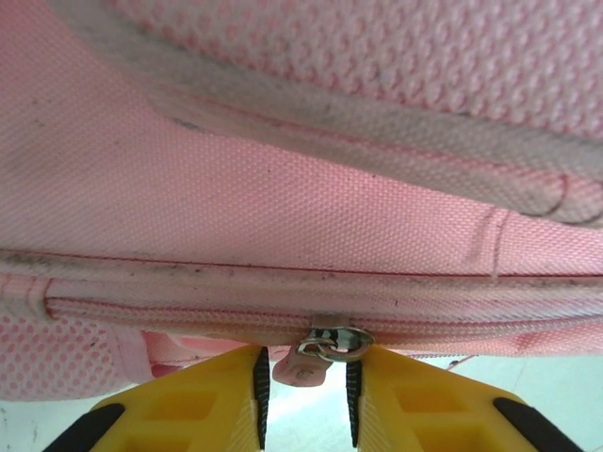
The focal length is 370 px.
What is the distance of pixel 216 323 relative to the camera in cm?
7.2

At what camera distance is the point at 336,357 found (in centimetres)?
7.8

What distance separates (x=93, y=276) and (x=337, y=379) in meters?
0.126

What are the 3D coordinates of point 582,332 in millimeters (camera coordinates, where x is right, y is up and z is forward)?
(57, -22, 75)

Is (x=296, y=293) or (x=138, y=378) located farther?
(x=138, y=378)

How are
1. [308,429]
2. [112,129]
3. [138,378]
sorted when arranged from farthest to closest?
[308,429] > [138,378] > [112,129]

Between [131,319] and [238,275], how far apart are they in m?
0.023

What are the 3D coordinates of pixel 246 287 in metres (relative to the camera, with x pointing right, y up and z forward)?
(-0.010, -0.012, 0.069)

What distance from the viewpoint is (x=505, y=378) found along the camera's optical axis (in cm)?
17.4

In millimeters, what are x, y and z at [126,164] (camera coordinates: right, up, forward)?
(-30, 10, 62)

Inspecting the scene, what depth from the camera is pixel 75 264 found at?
7.0cm

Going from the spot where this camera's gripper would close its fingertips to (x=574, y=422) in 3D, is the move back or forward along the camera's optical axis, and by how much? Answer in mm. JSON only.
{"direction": "forward", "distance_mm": 85}

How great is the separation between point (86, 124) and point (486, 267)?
0.244ft

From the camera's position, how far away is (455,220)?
0.065 metres

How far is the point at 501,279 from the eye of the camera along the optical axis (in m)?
0.069

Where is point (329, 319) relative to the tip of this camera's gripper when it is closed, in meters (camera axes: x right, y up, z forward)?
(0.004, 0.016, -0.019)

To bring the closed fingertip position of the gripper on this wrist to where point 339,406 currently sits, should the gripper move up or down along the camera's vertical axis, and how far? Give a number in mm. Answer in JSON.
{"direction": "down", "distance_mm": 48}

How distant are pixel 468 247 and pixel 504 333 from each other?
2.1 centimetres

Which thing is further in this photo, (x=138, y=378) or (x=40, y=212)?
(x=138, y=378)

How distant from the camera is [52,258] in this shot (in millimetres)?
70

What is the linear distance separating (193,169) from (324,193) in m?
0.023

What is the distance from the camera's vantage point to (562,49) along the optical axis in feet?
0.131

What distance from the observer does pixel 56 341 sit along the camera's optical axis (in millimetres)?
101

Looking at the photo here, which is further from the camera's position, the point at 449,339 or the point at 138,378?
the point at 138,378

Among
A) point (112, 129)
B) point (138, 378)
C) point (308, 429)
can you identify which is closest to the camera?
point (112, 129)

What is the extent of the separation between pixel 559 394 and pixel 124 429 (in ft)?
0.657

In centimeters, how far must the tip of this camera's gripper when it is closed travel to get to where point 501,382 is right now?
13.0
